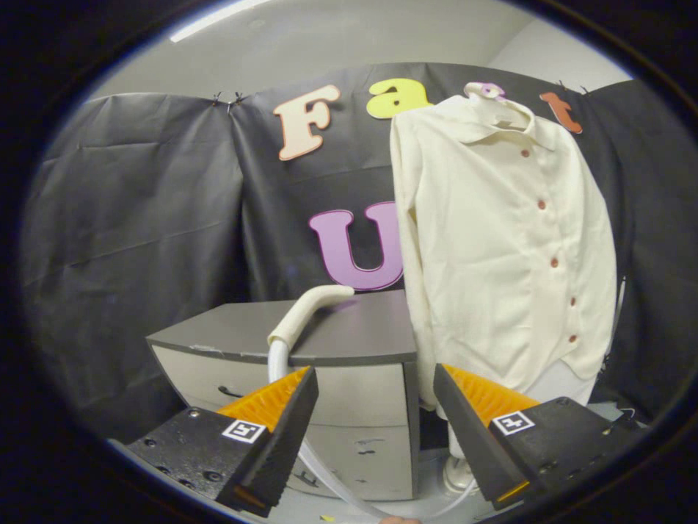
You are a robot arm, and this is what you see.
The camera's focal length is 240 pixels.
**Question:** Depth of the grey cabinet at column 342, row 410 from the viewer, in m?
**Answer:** 0.27 m

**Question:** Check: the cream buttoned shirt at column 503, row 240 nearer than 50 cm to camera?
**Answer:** yes

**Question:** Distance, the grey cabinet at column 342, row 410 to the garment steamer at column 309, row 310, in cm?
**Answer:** 19 cm

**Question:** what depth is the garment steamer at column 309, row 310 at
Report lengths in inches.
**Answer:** 15 in

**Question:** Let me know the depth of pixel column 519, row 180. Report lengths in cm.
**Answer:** 27 cm

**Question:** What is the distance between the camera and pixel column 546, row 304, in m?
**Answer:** 0.26 m

